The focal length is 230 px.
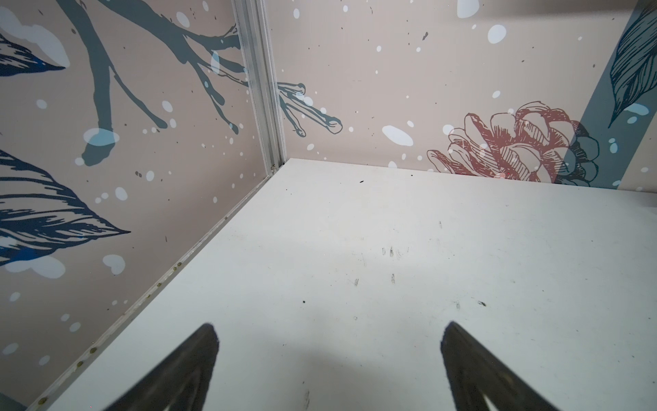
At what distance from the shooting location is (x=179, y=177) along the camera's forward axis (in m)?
0.34

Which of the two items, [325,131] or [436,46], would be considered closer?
[436,46]

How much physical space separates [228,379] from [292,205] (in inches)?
8.90

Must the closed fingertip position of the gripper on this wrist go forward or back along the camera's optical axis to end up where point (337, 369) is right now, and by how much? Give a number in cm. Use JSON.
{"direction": "forward", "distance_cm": 9.1}

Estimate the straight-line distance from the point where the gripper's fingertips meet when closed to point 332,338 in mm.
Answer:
126

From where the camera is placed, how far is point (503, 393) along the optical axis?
0.06 meters

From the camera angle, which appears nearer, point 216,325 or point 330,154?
point 216,325

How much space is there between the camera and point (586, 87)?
351 mm

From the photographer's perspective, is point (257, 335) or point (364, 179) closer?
point (257, 335)

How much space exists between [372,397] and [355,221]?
194 mm

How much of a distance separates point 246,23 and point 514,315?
0.53 metres

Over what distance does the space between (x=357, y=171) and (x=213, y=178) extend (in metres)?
0.26

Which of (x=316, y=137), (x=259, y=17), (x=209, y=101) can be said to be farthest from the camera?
(x=316, y=137)

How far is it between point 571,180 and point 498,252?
283 millimetres

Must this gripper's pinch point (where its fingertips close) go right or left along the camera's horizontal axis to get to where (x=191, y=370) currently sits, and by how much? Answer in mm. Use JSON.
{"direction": "left", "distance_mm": 45}

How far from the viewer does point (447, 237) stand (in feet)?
0.97

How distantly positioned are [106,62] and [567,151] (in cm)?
66.0

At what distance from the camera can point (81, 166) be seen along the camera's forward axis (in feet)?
0.76

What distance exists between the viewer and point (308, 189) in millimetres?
405

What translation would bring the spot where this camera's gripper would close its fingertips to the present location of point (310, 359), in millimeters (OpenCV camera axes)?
(-13, 72, 98)

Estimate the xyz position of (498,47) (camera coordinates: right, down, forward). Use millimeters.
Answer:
(267, -221, 358)

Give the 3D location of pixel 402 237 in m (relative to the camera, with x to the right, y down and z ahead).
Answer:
(0.097, 0.045, 0.299)

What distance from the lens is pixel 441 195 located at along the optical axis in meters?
0.37

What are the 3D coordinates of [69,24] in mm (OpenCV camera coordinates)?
(-237, -151, 212)

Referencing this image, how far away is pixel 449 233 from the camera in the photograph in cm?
30.3

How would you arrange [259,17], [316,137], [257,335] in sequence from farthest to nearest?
[316,137], [259,17], [257,335]

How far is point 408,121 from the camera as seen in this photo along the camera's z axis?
0.44 m
